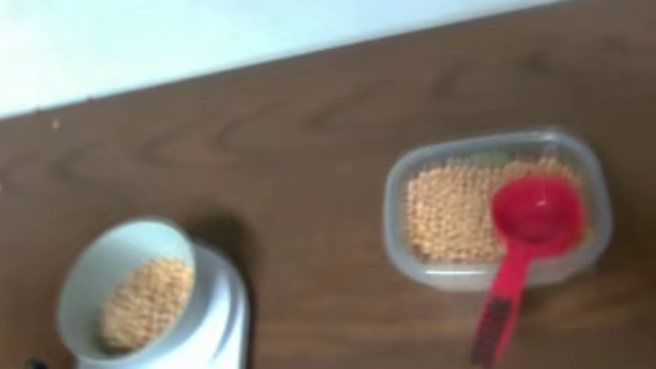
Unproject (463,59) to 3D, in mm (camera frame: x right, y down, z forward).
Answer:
(142, -130, 627)

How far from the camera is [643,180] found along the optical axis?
1.633 ft

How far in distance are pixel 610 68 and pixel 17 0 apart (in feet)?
1.975

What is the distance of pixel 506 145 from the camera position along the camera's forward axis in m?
0.475

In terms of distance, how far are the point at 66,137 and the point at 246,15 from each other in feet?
0.882

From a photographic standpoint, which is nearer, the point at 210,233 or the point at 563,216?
the point at 563,216

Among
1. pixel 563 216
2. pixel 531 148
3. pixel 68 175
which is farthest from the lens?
pixel 68 175

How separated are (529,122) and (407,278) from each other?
18.9cm

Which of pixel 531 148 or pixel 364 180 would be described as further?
pixel 364 180

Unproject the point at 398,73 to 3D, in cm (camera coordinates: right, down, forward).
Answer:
(7.5, -11.7, 64.1)

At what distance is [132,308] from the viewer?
0.508 m

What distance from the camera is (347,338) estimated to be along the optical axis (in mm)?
499

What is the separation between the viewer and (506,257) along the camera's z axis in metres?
0.416

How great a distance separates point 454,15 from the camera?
66.0cm

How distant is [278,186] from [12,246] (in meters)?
0.305

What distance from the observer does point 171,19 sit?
662 millimetres

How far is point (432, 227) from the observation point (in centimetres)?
47.4

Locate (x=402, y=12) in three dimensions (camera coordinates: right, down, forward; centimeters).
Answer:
(8.1, -18.6, 65.4)

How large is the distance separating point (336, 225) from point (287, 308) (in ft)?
0.284

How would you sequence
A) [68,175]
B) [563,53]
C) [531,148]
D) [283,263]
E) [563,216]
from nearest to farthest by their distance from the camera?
[563,216] < [531,148] < [283,263] < [563,53] < [68,175]

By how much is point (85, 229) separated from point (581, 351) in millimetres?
492

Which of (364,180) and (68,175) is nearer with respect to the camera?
(364,180)

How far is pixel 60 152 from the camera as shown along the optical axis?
0.722 m
